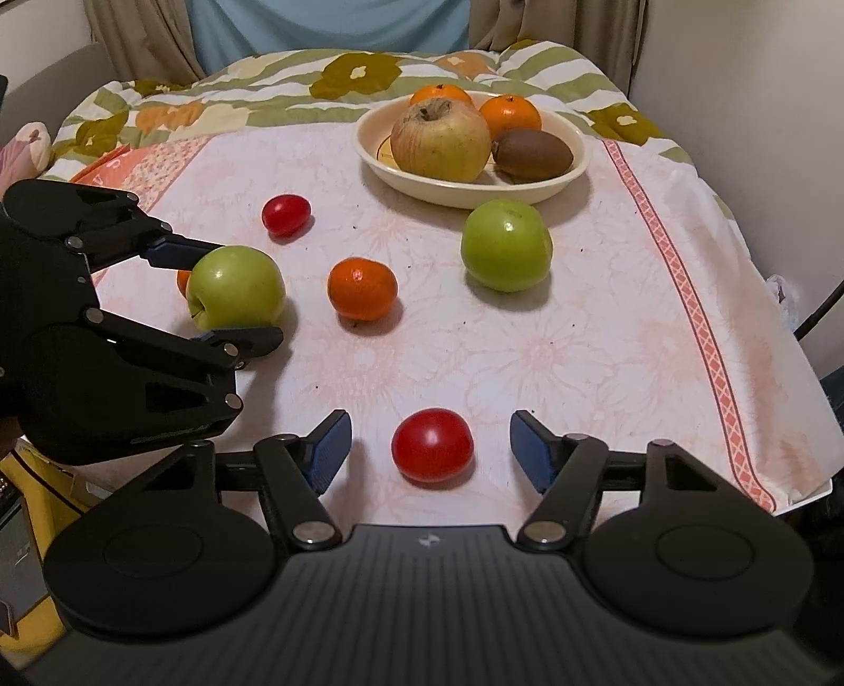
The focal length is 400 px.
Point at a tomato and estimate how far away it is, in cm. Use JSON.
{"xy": [432, 446], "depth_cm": 14.8}
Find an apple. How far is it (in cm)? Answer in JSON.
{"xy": [505, 246], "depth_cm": 19.9}
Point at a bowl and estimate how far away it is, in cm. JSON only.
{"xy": [441, 193], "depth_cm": 25.0}
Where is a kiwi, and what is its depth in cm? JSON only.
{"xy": [526, 153], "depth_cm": 27.2}
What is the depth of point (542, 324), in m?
0.216
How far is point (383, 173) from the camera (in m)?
0.259
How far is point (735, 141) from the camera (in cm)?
68.5
